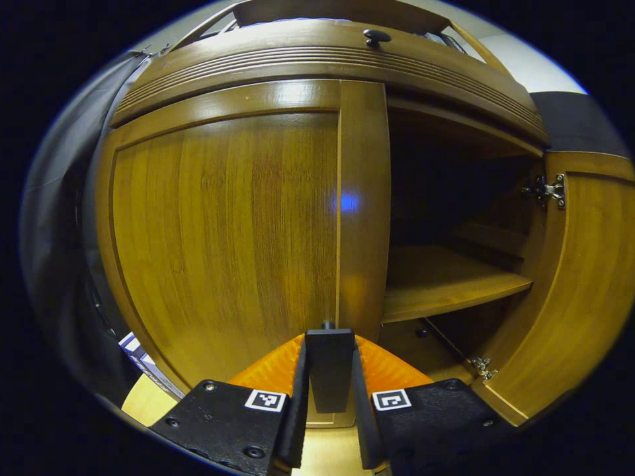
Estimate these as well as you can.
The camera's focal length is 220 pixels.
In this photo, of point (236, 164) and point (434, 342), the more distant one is point (434, 342).
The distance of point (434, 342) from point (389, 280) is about 15 in.
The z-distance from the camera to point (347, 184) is 5 in.
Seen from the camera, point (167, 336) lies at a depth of 6 in.
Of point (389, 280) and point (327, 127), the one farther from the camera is point (389, 280).
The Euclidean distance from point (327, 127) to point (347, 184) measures 2 in.
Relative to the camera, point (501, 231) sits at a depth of 10 in.
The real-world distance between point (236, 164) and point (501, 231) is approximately 15 in.
